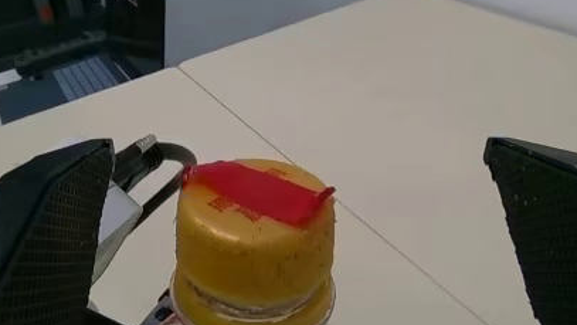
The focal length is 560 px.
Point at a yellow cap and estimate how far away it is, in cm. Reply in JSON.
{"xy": [255, 263], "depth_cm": 8.2}
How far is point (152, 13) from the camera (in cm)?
87.7
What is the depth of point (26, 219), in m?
0.068
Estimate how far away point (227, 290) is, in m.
0.086
